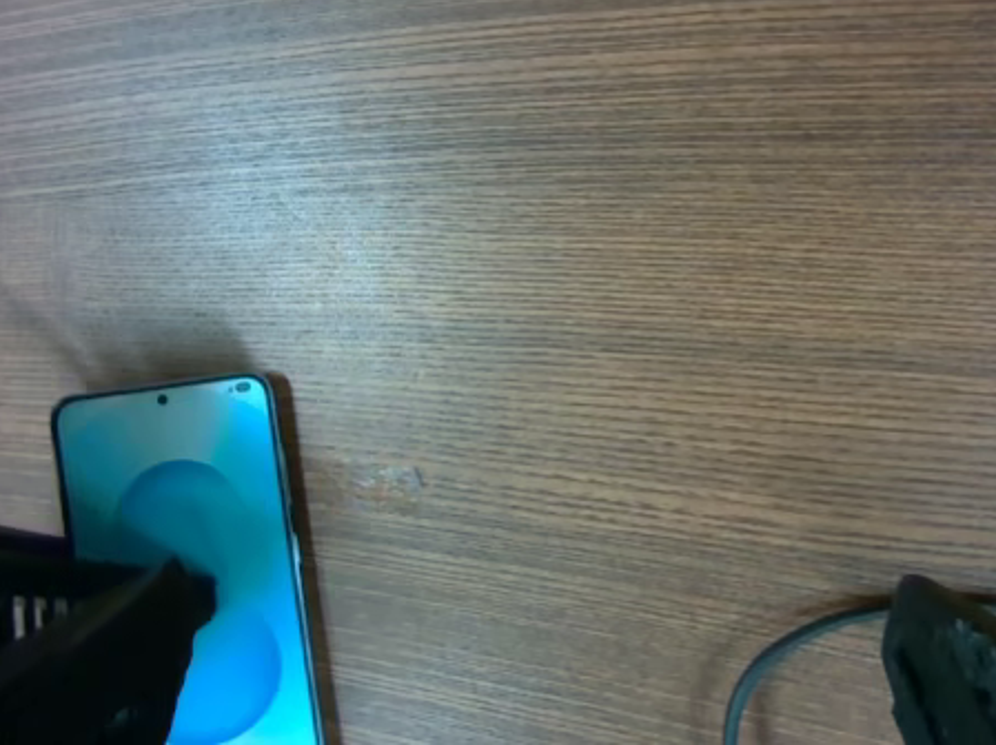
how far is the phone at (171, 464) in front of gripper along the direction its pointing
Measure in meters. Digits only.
0.126
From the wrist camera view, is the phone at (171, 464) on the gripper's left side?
yes
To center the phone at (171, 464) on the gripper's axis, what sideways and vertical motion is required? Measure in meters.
left by 0.123, then down by 0.063
